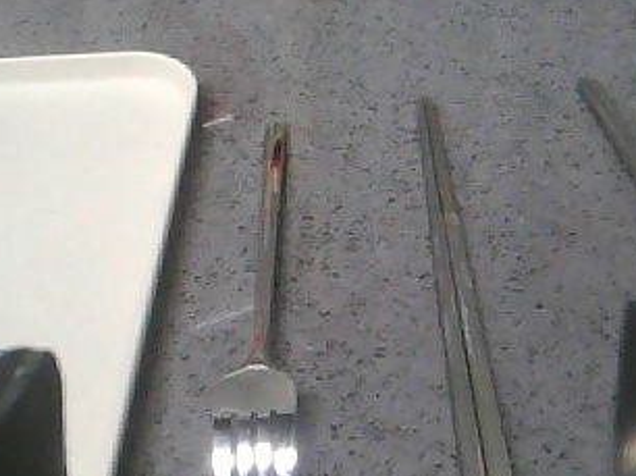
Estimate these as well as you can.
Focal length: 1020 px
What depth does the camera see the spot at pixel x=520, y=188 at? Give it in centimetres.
~37.7 cm

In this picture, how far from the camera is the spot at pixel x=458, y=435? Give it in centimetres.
~29.9 cm

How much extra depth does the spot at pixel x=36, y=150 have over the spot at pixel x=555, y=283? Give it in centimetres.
~7.6 cm

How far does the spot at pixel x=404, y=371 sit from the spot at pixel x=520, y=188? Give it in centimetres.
~9.5 cm

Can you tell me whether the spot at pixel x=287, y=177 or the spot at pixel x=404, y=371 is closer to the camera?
The spot at pixel x=404, y=371

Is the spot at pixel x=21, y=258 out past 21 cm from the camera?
Yes

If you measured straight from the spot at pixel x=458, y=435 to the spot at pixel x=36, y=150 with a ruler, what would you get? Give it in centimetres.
~21.5 cm

